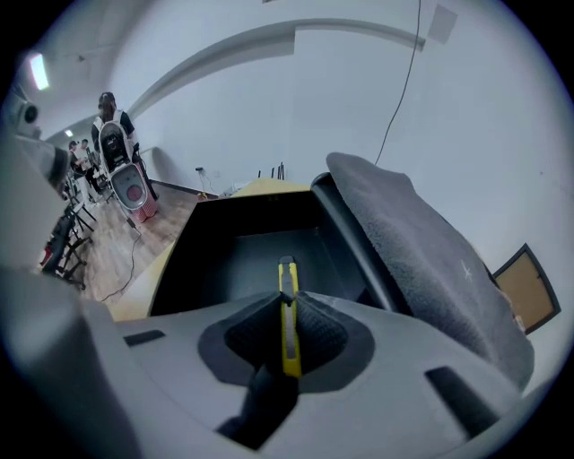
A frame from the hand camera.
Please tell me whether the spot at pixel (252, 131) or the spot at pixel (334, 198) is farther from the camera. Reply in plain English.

That would be the spot at pixel (252, 131).

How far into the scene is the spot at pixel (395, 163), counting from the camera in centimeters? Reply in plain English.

That's 58.9 cm.

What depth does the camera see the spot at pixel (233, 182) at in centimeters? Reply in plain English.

Roughly 124.3 cm from the viewpoint.

